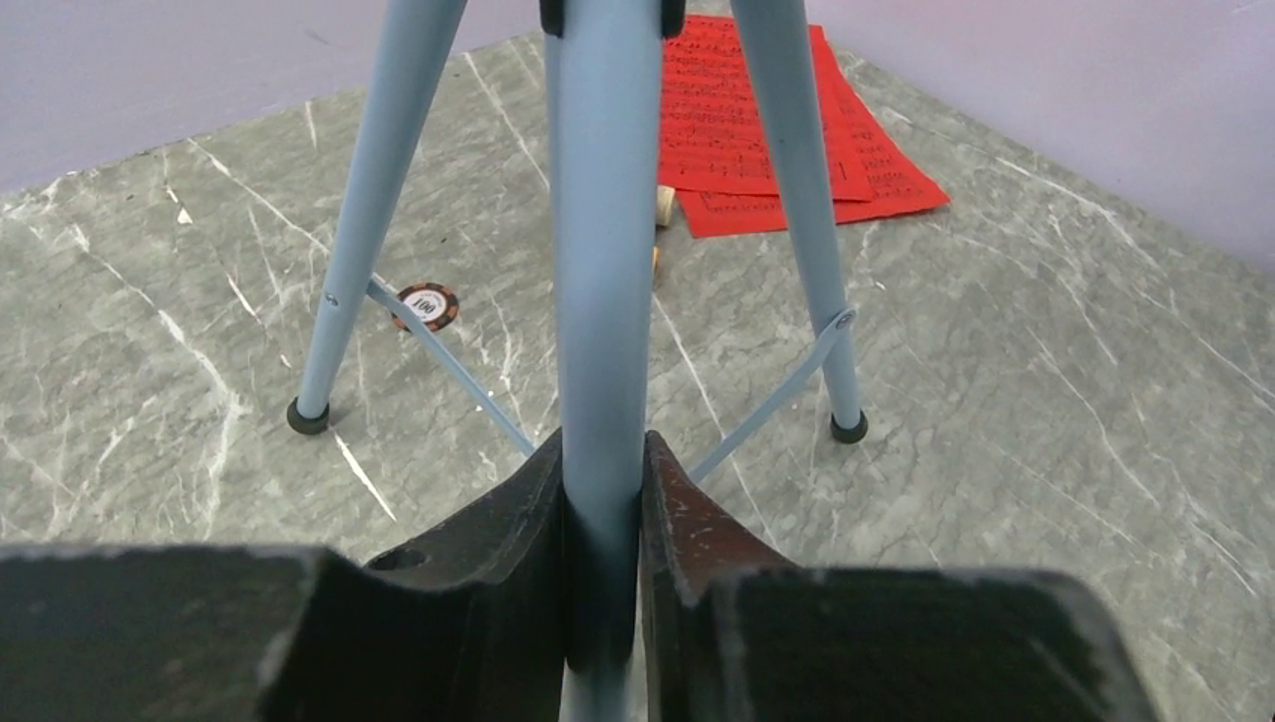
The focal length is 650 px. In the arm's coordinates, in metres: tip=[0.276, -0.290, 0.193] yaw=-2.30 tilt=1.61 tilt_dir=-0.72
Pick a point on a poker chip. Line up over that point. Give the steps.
Poker chip: at (432, 300)
Where the gripper would land: (609, 441)
Error right in the image ≈ -0.109 m
Error up in the image ≈ 0.211 m
Image right, in the arm's axes = (cos(yaw), sin(yaw)) = (cos(-2.30), sin(-2.30)) = (-0.666, -0.746)
Image up, in the arm's axes = (-sin(yaw), cos(yaw)) = (0.746, -0.666)
Move = error right × image right + error up × image up = -0.109 × (-0.666, -0.746) + 0.211 × (0.746, -0.666) = (0.230, -0.059) m
New position = tip + move = (0.276, -0.290) + (0.230, -0.059) = (0.506, -0.349) m
Length of the move = √(0.230² + (-0.059)²) = 0.237 m
Lined up to begin with (within 0.02 m)? 0.237 ≥ 0.02, so no
